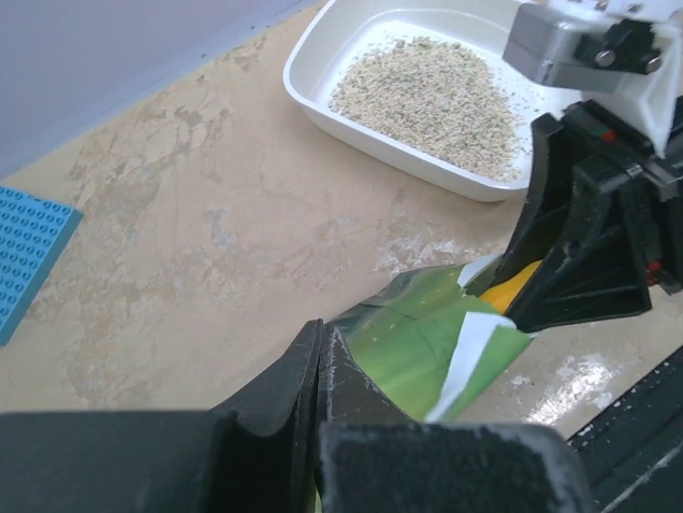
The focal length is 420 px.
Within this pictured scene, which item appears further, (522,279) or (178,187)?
(178,187)

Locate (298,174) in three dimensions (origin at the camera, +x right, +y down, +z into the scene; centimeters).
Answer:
(-5.9, -11.0, 56.8)

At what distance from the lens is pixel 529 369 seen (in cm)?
45.1

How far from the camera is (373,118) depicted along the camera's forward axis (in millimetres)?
575

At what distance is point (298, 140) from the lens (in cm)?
58.8

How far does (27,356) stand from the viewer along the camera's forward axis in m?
0.515

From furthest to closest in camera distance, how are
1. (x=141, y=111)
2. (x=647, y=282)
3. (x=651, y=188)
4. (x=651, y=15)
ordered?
(x=141, y=111)
(x=647, y=282)
(x=651, y=188)
(x=651, y=15)

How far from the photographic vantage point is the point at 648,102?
0.161 m

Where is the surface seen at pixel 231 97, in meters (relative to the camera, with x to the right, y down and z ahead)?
(-0.165, -0.238, 0.628)

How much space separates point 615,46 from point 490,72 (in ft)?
1.599

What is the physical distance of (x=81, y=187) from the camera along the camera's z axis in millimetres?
598

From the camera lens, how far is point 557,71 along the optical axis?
0.154 metres

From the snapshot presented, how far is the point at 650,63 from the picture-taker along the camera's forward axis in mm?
150

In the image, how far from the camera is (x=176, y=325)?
510 mm

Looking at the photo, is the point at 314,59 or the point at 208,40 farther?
the point at 208,40

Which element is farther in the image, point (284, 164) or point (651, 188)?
point (284, 164)

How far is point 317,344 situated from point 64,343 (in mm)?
530

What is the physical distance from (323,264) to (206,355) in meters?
0.176

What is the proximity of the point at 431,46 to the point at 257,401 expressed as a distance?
64.4 cm

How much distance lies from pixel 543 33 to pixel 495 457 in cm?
17.0

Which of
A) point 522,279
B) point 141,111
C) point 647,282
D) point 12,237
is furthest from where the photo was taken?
point 141,111

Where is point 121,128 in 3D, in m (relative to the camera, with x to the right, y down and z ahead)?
(-0.330, -0.192, 0.629)

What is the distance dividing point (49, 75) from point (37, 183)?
151 mm
